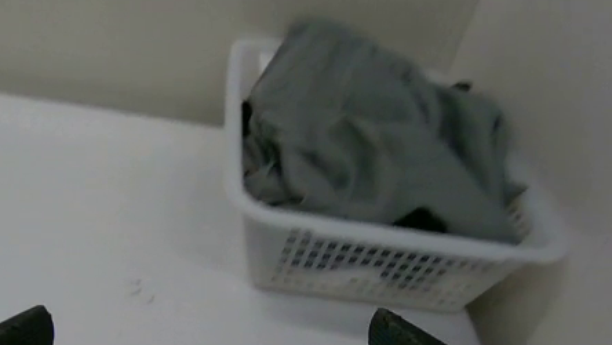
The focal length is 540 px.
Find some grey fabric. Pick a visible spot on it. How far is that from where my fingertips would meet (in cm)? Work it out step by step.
Where the fingertips would meet: pixel (208, 321), depth ≈ 14.9 cm
Grey fabric: pixel (353, 138), depth ≈ 43.9 cm
Forward = object depth − fingertip depth = 43.9 − 14.9 = 29.0 cm
Right of the fingertips ≈ 10.6 cm
Down from the fingertips ≈ -11.0 cm
Straight-line distance = √(forward² + right² + down²) = √(29.0² + 10.6² + (-11.0)²) = 32.8 cm
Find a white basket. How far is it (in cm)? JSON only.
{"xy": [305, 254], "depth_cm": 41.4}
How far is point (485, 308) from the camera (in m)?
0.526
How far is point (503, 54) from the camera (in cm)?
55.4
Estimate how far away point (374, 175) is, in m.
0.413
